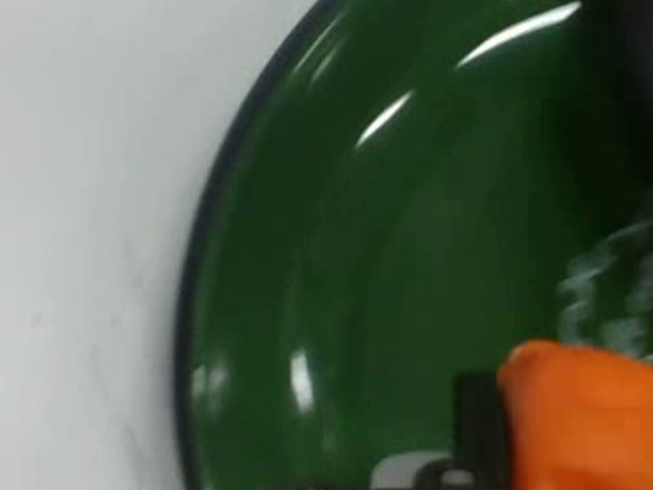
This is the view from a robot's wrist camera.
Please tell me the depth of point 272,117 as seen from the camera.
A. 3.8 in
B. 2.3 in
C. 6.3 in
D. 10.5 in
D
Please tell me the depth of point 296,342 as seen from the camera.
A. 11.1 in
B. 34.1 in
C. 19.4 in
A
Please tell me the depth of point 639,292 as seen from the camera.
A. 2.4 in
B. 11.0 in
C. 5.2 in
B
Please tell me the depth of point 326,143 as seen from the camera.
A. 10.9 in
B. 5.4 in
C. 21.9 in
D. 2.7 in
A
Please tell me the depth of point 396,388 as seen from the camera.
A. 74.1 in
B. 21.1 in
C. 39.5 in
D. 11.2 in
D
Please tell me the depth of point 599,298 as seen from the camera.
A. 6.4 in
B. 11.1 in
B
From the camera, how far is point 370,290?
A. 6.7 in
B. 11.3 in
B
